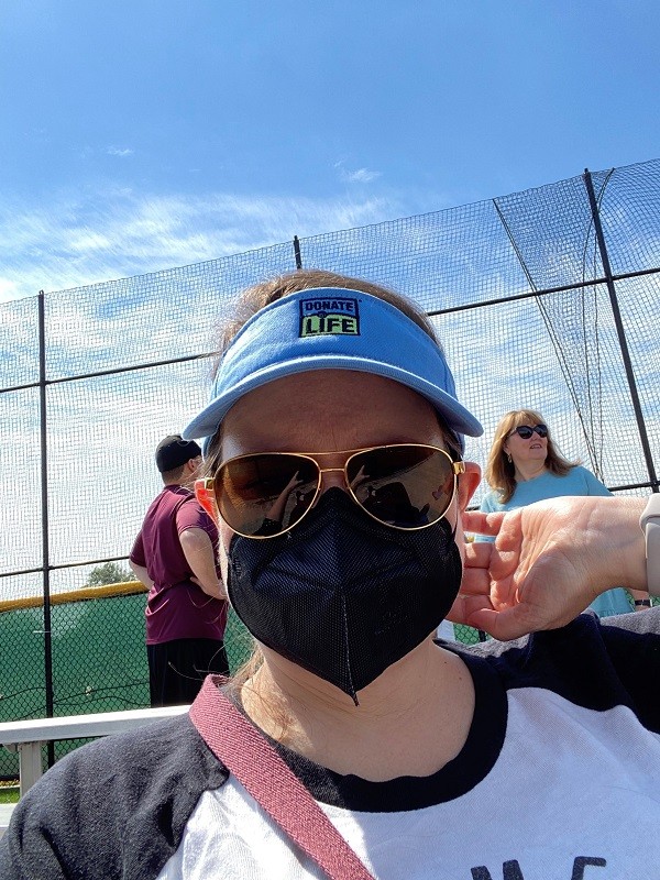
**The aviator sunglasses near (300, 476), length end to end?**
approx. 145 millimeters

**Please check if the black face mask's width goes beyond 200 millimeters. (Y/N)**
N

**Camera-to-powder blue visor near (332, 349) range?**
approx. 634 millimeters

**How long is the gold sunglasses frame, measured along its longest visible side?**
approx. 154 millimeters

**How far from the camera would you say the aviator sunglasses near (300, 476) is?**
approx. 628 millimeters

